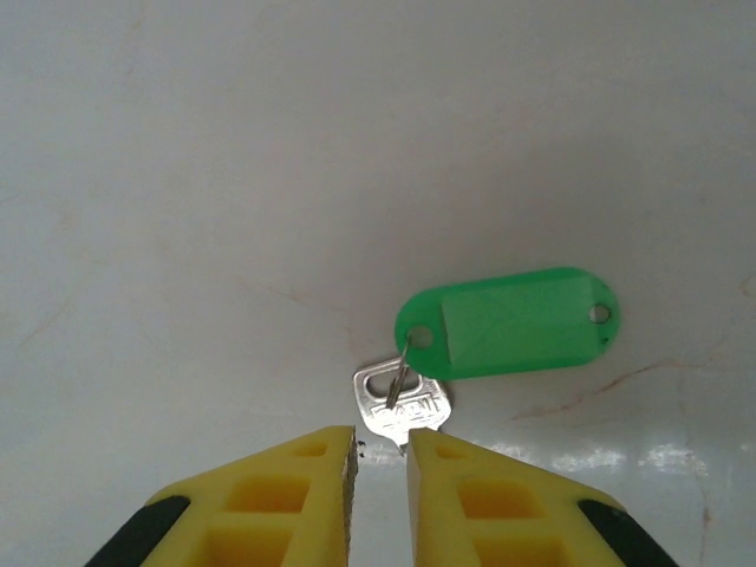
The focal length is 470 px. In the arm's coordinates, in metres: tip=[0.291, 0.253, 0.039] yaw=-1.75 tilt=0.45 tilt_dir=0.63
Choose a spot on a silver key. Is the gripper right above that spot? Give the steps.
Silver key: at (403, 404)
Where the gripper would land: (414, 401)
Offset right in the picture ≈ -0.003 m
Offset up in the picture ≈ -0.002 m
Picture right, in the arm's axes = (cos(yaw), sin(yaw)) = (cos(-1.75), sin(-1.75)) = (-0.178, -0.984)
Picture up, in the arm's axes = (-sin(yaw), cos(yaw)) = (0.984, -0.178)
Move = offset right * picture right + offset up * picture up = -0.003 * (-0.178, -0.984) + (-0.002) * (0.984, -0.178) = (-0.001, 0.003) m
New position = tip + move = (0.291, 0.253) + (-0.001, 0.003) = (0.290, 0.256) m
Length of the move = sqrt((-0.001)^2 + 0.003^2) = 0.003 m
Lined up (within 0.02 m)? 0.003 < 0.02, so yes
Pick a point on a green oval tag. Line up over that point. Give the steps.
Green oval tag: at (512, 320)
Where the gripper would land: (414, 401)
Offset right in the picture ≈ 0.022 m
Offset up in the picture ≈ 0.023 m
Picture right, in the arm's axes = (cos(yaw), sin(yaw)) = (cos(-1.75), sin(-1.75)) = (-0.178, -0.984)
Picture up, in the arm's axes = (-sin(yaw), cos(yaw)) = (0.984, -0.178)
Move = offset right * picture right + offset up * picture up = 0.022 * (-0.178, -0.984) + 0.023 * (0.984, -0.178) = (0.019, -0.026) m
New position = tip + move = (0.291, 0.253) + (0.019, -0.026) = (0.310, 0.227) m
Length of the move = sqrt(0.019^2 + (-0.026)^2) = 0.032 m
Already lined up (within 0.02 m)? 0.032 >= 0.02, so no
